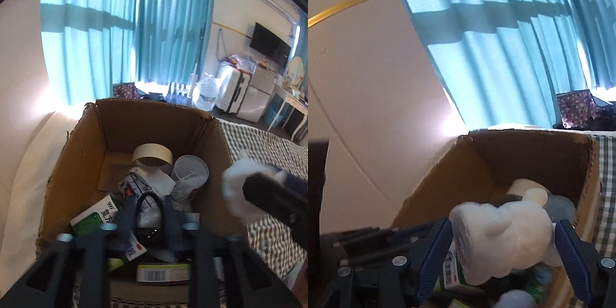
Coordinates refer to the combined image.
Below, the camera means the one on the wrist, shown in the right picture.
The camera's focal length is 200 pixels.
1. depth of the white plush toy seen at (504, 238)
(Unit: inches)
3.9in
2. checking depth order, the spot at (449, 197) or the spot at (340, 166) nearer the camera?
The spot at (449, 197)
3. Tell me the distance from the viewpoint to the spot at (464, 226). (Unit: inches)
3.9in
4. For this image, determine the depth of the spot at (401, 200). (Unit: inches)
21.0in
5. Along the optical axis, what's the offset from the spot at (607, 274) to the spot at (576, 70) in inches?
55.0in
6. Estimate how far from the lens the spot at (477, 161) is. (Unit: inches)
14.5in
7. In three-dimensional space, how far apart are the spot at (401, 200) and the white plush toy seen at (504, 238) in inches?
19.0in
